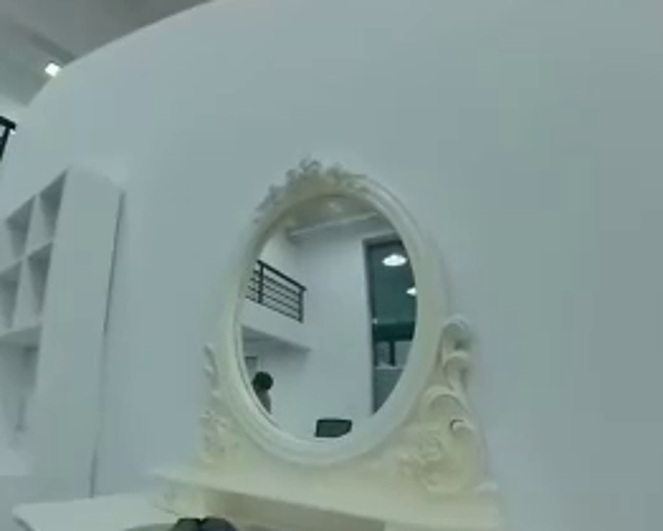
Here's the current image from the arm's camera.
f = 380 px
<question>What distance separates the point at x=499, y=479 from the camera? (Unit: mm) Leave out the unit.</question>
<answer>615</answer>
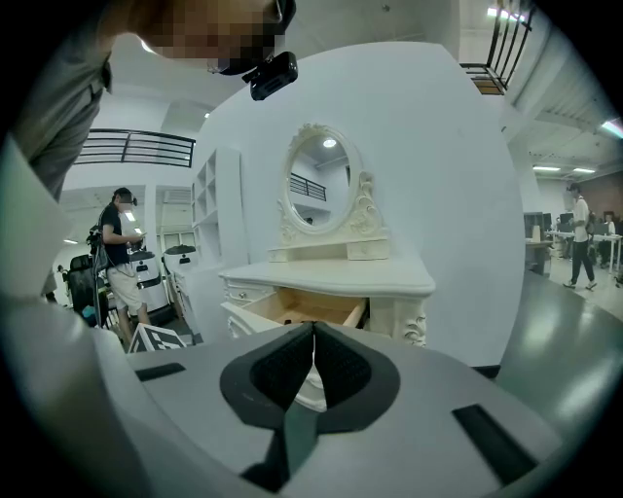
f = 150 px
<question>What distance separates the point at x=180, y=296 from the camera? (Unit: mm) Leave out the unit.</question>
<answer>1174</answer>
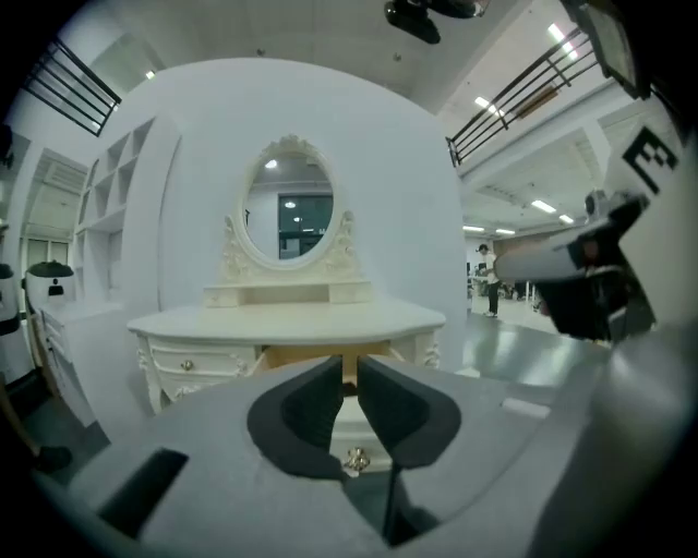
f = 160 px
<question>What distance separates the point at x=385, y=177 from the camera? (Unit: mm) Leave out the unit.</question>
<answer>802</answer>
